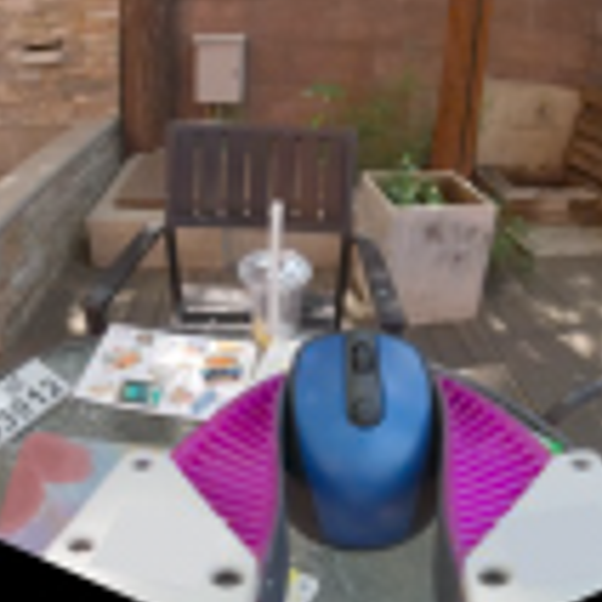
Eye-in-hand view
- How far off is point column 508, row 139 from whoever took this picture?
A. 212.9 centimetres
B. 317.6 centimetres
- B
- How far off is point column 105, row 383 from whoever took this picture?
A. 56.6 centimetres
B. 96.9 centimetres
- A
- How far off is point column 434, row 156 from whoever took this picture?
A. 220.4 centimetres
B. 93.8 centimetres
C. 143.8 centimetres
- A
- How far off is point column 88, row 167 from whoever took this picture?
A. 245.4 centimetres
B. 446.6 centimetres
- A
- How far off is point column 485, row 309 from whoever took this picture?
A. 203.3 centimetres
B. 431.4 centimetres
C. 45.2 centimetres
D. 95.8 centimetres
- A
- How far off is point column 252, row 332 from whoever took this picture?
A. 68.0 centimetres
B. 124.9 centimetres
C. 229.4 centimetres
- A
